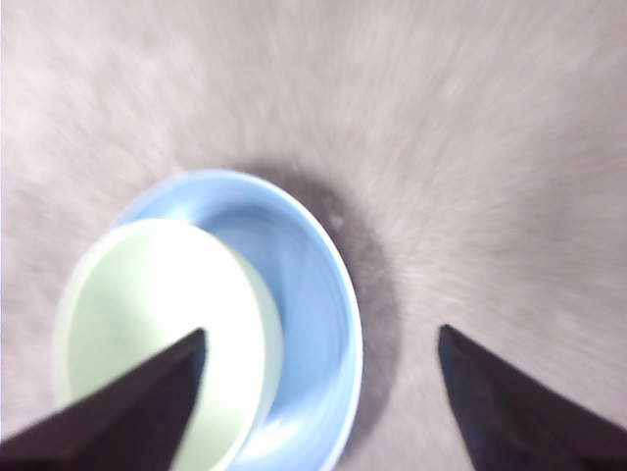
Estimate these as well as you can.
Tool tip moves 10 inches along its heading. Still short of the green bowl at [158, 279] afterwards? no
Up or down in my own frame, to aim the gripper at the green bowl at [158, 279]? down
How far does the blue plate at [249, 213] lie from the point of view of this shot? about 10.8 inches
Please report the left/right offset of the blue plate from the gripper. left: 1.8 inches
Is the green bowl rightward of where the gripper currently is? no
